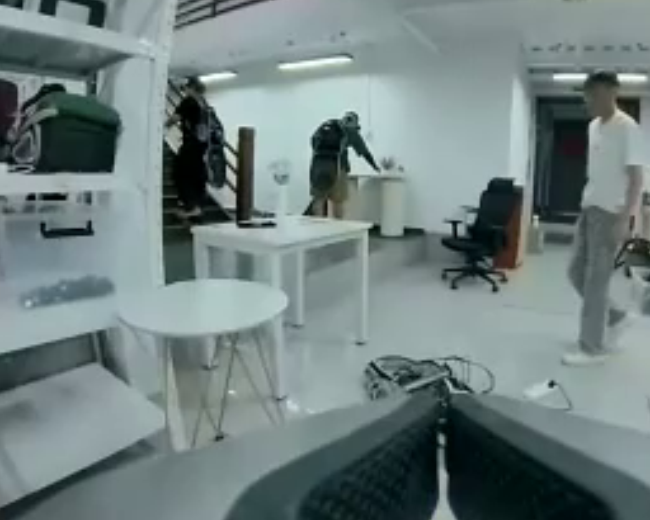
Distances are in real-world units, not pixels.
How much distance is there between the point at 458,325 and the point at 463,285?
1055 millimetres

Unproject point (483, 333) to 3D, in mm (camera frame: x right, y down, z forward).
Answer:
(1074, 540, 2508)

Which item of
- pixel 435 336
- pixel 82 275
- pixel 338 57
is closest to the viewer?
pixel 82 275

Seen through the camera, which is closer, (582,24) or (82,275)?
(82,275)

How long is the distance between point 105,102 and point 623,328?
3.05m

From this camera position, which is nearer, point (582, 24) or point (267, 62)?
point (582, 24)

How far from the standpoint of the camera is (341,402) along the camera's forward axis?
1.86 metres

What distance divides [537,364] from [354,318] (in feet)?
4.45

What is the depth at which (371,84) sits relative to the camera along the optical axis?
486.0cm

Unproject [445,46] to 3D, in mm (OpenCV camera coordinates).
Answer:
(1409, -2692, 4179)

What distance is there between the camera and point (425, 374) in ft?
6.04

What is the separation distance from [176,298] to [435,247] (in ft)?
12.62

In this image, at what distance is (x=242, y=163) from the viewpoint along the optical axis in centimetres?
469.4

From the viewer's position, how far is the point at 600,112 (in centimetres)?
159.2

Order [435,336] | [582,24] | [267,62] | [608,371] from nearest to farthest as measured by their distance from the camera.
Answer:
[608,371], [435,336], [582,24], [267,62]

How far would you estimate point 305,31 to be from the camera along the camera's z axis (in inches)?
186.02

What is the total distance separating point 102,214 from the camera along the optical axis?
129.9 cm

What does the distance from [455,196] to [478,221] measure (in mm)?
785

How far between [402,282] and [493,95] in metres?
2.51

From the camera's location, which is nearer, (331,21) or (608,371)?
(608,371)

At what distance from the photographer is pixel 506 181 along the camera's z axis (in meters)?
3.67

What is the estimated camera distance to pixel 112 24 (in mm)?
1475

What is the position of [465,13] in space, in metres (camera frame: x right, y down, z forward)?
(1.404, -2.678, 3.418)
